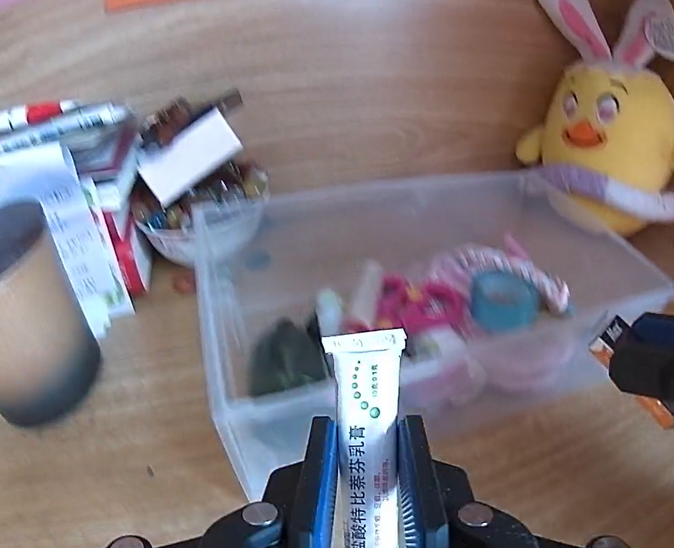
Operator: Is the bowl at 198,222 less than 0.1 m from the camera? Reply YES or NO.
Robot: NO.
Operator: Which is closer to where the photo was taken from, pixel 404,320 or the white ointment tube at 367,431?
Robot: The white ointment tube at 367,431.
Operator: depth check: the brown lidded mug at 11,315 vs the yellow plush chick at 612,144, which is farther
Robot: The yellow plush chick.
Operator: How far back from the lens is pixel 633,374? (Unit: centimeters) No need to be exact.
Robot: 12 cm.
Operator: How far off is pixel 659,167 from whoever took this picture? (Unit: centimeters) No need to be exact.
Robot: 31 cm.
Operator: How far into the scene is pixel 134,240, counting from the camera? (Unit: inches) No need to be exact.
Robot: 12 in.
